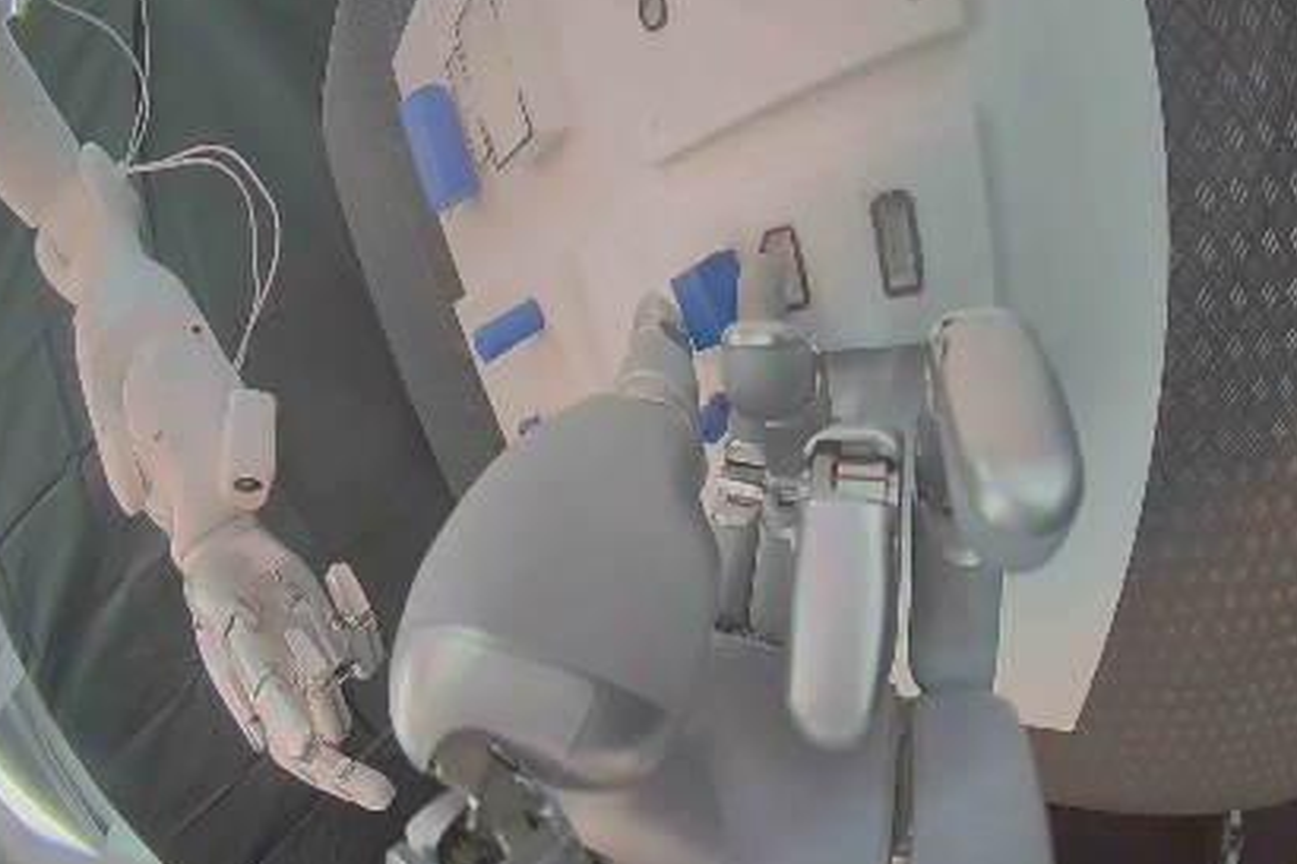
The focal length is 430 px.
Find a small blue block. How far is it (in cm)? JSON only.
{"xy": [428, 118], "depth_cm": 21.5}
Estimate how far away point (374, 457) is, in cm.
93.7
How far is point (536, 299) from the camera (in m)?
0.229
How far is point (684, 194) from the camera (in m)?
0.153
